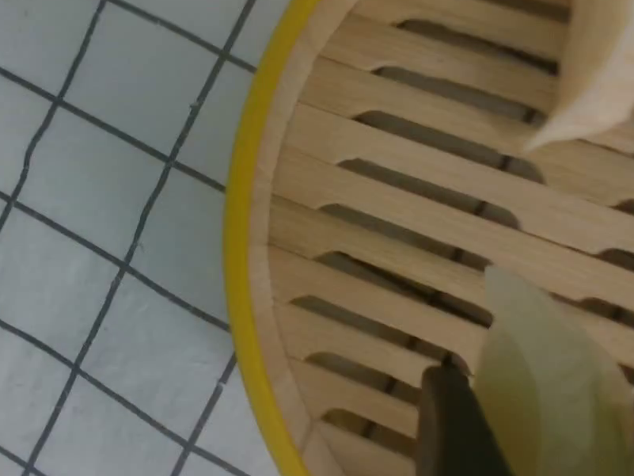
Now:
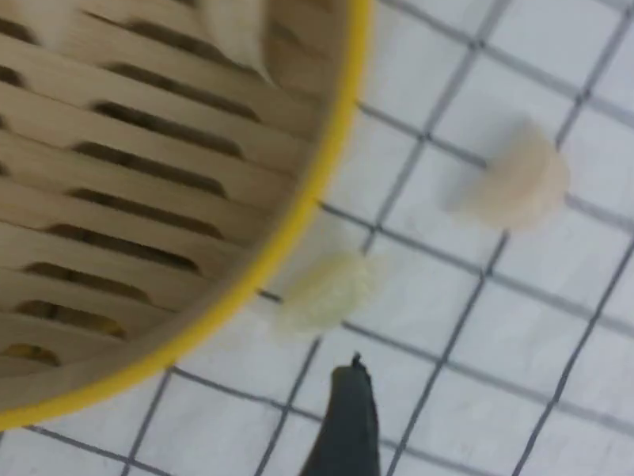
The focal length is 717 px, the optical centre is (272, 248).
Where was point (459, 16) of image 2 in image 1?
out of view
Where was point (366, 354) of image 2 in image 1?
out of view
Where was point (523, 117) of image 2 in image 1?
out of view
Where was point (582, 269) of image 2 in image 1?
out of view
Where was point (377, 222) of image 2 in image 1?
out of view
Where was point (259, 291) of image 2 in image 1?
out of view
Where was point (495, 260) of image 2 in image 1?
out of view
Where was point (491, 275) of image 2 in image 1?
out of view
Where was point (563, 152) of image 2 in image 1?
out of view
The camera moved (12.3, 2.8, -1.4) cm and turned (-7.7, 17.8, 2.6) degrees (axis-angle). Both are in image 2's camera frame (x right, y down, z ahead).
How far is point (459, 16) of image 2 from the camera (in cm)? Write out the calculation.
In image 1: out of view, so can't triangulate
Estimated depth ≈ 27.7 cm
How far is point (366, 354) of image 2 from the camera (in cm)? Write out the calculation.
In image 1: out of view, so can't triangulate
Estimated depth ≈ 28.4 cm
